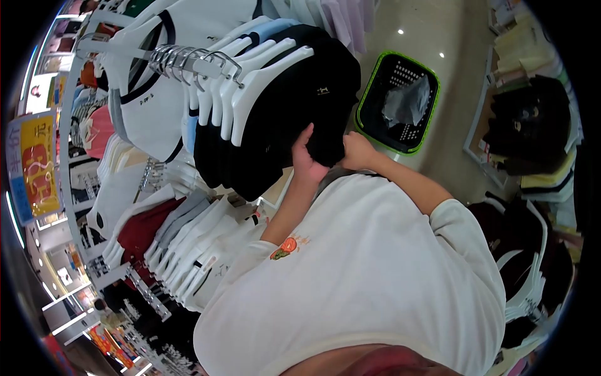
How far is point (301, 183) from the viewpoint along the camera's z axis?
40.9 centimetres

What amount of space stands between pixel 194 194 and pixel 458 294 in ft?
2.289

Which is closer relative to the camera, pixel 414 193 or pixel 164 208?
pixel 414 193

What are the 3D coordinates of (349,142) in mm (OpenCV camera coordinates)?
(123, -97, 409)

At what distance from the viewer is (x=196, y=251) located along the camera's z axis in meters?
0.504

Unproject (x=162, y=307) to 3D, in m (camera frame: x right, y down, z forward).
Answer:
(-0.377, 0.345, 0.369)

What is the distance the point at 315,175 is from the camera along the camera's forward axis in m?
0.408

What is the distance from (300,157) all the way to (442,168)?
1370 mm

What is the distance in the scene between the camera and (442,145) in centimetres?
103.3

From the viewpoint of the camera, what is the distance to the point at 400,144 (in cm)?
82.7

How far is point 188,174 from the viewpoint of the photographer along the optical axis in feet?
2.108

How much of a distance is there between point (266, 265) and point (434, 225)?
30.9cm

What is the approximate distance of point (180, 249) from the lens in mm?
498

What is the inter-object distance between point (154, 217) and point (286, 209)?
417 millimetres

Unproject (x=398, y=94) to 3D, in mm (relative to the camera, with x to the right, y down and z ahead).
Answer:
(674, -594, 1001)

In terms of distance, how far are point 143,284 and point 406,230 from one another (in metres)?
0.679

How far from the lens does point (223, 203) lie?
0.616m

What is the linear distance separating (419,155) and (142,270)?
1.726 m

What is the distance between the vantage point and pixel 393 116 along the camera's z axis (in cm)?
104.9
